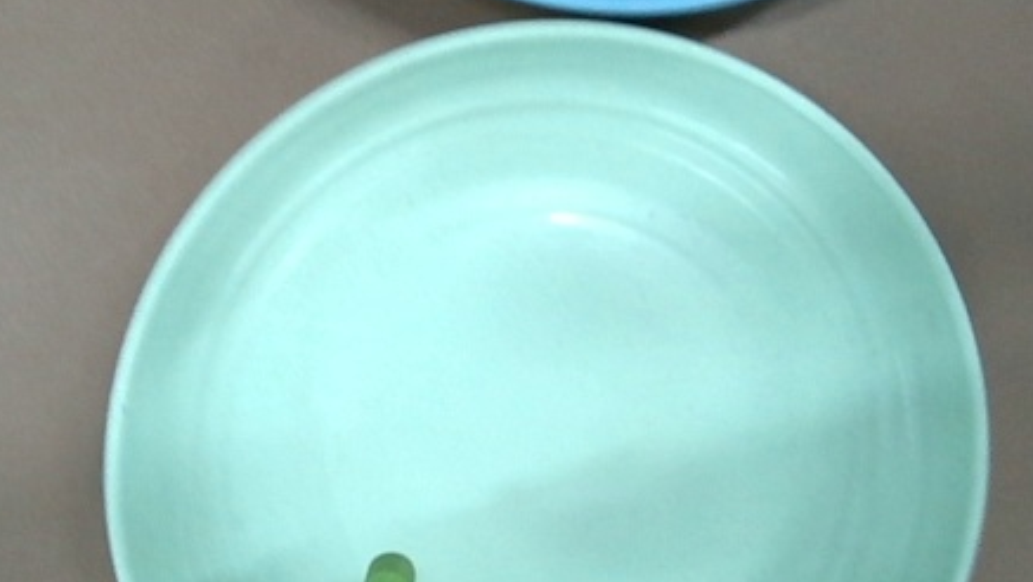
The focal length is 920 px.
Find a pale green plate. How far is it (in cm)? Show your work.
Pixel: (556, 311)
Endpoints: (127, 336), (983, 429)
Span in pixels = √((983 - 127)² + (429 - 336)²) = 861 px
Physical span ≈ 18.4 cm
Depth = focal length × physical span / span in pixels = 920 × 18.4 / 861 = 19.7 cm
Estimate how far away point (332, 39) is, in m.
0.213
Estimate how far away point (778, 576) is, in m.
0.226
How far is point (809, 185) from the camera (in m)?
0.204
